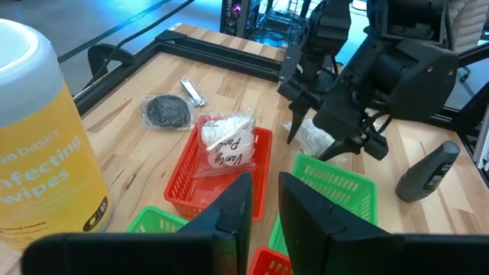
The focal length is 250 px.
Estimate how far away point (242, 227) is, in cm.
6.2
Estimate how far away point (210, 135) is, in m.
0.34
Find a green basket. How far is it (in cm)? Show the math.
Position in the image: (155, 221)
Edges: (134, 219), (184, 219)
Span in pixels = 184 − 134 = 50 px
Real span ≈ 4.9 cm
Depth = focal length × real span ÷ span in pixels = 250 × 4.9 ÷ 50 = 24.5 cm
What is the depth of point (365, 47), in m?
0.29
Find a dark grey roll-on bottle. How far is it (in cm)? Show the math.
Position in the image: (420, 182)
Edges: (402, 199), (456, 144)
Span in pixels = √((456 − 402)² + (199 − 144)²) = 77 px
Real span ≈ 11.2 cm
Depth = focal length × real span ÷ span in pixels = 250 × 11.2 ÷ 77 = 36.4 cm
